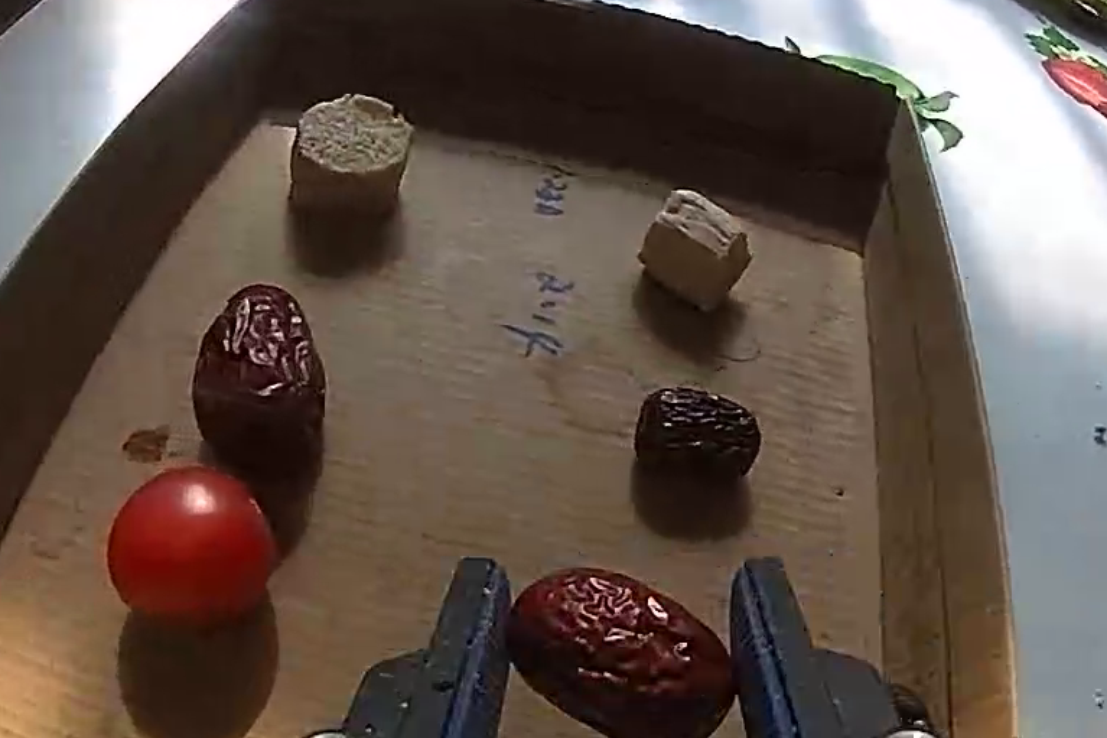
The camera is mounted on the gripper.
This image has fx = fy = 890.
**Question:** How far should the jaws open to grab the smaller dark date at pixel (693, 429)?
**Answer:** Roughly 2 cm

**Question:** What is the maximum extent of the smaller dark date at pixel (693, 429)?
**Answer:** Roughly 3 cm

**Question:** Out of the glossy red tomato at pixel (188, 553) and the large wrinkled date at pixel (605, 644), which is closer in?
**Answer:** The large wrinkled date

